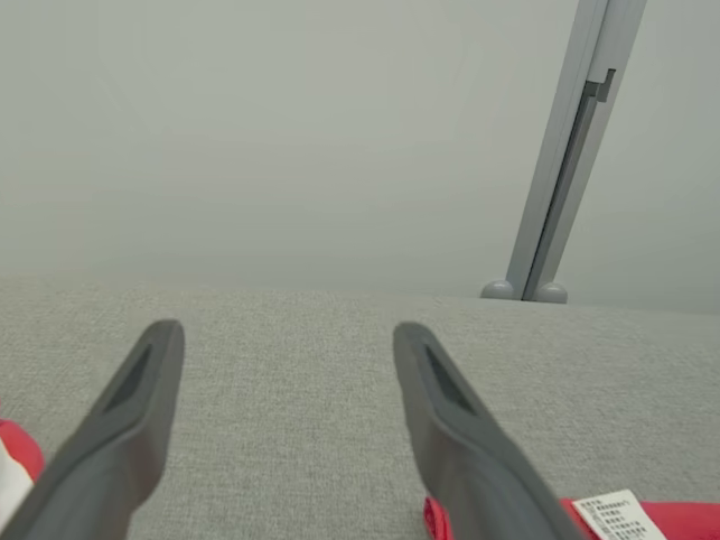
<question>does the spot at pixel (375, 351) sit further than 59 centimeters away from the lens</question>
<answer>Nope.</answer>
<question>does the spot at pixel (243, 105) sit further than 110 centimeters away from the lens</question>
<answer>Nope.</answer>
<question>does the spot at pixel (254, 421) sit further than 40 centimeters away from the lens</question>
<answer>Nope.</answer>
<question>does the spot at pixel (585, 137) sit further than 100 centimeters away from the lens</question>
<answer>Nope.</answer>
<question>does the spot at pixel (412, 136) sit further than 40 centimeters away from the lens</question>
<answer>Yep.</answer>
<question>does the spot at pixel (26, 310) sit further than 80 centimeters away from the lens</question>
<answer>Nope.</answer>
